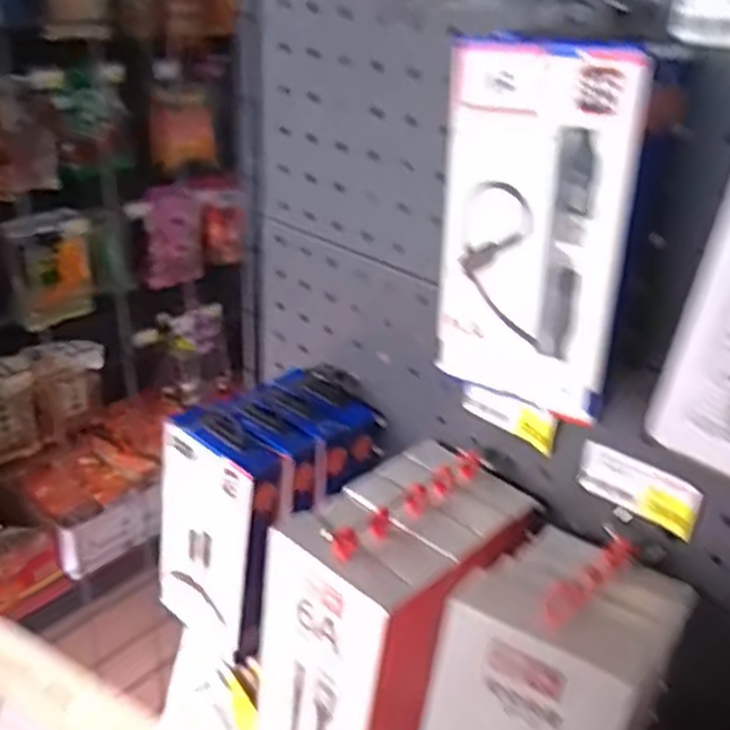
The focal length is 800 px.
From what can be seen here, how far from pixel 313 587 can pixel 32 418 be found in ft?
5.741

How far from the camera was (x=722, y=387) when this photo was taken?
0.288m

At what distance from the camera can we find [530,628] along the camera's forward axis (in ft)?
1.109

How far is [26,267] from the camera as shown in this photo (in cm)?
182.7

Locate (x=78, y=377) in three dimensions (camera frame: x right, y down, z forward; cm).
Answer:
(-69.9, 3.2, 195.5)

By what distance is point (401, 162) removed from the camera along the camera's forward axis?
0.462 m

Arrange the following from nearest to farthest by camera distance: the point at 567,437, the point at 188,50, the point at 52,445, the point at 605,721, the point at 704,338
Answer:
the point at 704,338
the point at 605,721
the point at 567,437
the point at 188,50
the point at 52,445

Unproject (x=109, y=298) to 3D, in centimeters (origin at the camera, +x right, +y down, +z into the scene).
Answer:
(-65.7, -17.0, 206.0)

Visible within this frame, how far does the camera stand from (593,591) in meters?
0.372

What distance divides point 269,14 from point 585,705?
1.333ft

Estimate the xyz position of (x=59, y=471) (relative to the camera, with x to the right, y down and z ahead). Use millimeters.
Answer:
(-774, 270, 2026)

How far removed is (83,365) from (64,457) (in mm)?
328

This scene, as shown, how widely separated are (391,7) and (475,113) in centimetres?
12.1

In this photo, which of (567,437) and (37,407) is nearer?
(567,437)

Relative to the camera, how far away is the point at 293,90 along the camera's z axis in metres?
0.493

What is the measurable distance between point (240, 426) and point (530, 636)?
0.747 ft

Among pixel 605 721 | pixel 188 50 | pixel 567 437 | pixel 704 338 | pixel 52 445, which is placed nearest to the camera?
pixel 704 338

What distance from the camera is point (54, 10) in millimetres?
1606

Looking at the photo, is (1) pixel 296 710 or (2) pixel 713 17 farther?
(1) pixel 296 710

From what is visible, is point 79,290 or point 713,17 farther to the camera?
point 79,290

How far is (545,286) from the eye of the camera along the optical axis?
348 millimetres

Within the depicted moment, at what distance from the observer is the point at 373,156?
1.548ft

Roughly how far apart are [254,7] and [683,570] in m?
0.404
